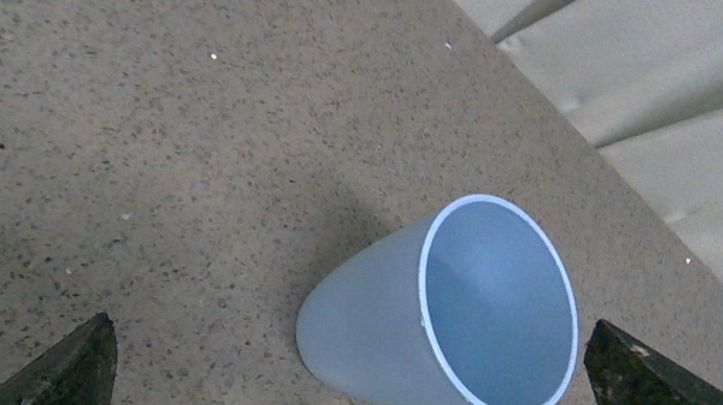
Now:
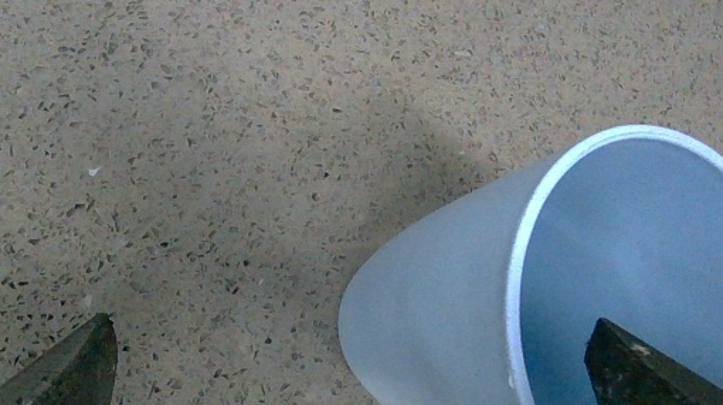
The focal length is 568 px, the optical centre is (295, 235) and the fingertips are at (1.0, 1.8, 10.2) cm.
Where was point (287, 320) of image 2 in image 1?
[260, 329]
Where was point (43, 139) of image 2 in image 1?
[91, 192]
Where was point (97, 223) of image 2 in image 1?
[128, 253]
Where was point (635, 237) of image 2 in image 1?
[487, 266]
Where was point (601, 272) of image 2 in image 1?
[470, 289]
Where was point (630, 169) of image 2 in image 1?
[481, 221]
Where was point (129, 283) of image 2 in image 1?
[151, 298]
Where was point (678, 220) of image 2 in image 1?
[508, 255]
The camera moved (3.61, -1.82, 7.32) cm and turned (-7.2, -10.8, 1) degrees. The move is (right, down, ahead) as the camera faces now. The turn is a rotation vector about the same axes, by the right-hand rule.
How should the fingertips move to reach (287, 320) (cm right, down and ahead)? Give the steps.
Same point in image 1: (260, 329)
Lens distortion: small
Corrected for the turn = (260, 329) rotated by (7.2, 10.8, -1) degrees = (368, 257)
Disparity in x = 368 - 287 = 81 px
Pixels from centre = 368 - 295 = 73 px
Depth = (focal length * move right - pixels from centre * move ahead) / disparity = (568 * 3.61 - 73 * 7.32) / 81 = (2050.48 - 534.36) / 81 = 1516.12 / 81 = 18.7 cm
Right of the camera = (x - centre x) * depth / focal length = (287 - 295) * 18.7 / 568 = -0.3 cm
Down from the camera = (y - centre y) * depth / focal length = (320 - 235) * 18.7 / 568 = 2.8 cm
From the fingertips = (right, down, depth) - fingertips = (-0.3, 2.8, 18.7) - (1.0, 1.8, 10.2) = (-1.3, 1.0, 8.5) cm
Between the fingers? no
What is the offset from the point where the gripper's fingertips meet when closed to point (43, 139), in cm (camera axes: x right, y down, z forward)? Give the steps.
Same point in image 1: (91, 192)
Lens distortion: small
Corrected for the turn = (91, 192) rotated by (7.2, 10.8, -1) degrees = (202, 125)
Disparity in x = 202 - 43 = 159 px
Pixels from centre = 202 - 295 = -93 px
Depth = (focal length * move right - pixels from centre * move ahead) / disparity = (568 * 3.61 - (-93) * 7.32) / 159 = (2050.48 - (-680.76)) / 159 = 2731.24 / 159 = 17.2 cm
Right of the camera = (x - centre x) * depth / focal length = (43 - 295) * 17.2 / 568 = -7.6 cm
Down from the camera = (y - centre y) * depth / focal length = (139 - 235) * 17.2 / 568 = -2.9 cm
From the fingertips = (right, down, depth) - fingertips = (-7.6, -2.9, 17.2) - (1.0, 1.8, 10.2) = (-8.6, -4.7, 7.0) cm
Between the fingers? no
